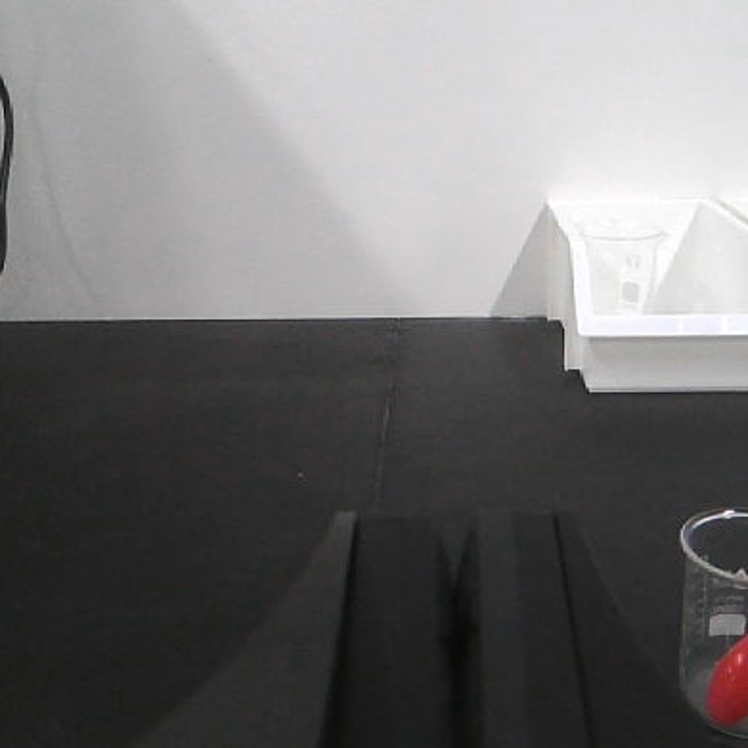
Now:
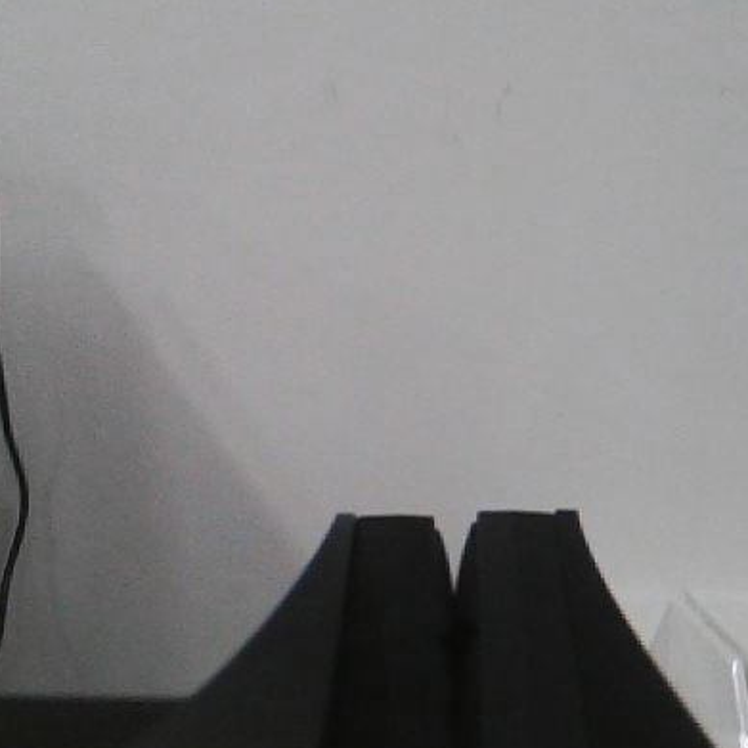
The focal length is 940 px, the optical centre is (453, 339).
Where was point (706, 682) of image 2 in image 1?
[736, 269]
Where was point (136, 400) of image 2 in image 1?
out of view
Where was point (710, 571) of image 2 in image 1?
[745, 173]
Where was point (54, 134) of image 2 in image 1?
out of view
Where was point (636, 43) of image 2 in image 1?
out of view
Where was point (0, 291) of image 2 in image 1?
out of view
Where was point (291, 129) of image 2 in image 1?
out of view
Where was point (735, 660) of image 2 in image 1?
out of view
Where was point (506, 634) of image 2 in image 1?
on the gripper
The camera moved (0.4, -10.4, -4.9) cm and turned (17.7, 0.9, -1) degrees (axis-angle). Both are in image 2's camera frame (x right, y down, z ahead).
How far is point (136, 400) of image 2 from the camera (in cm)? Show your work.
In image 1: out of view, so can't triangulate
Depth ≈ 90.8 cm
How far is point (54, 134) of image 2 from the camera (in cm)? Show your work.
In image 1: out of view, so can't triangulate
Depth ≈ 90.3 cm
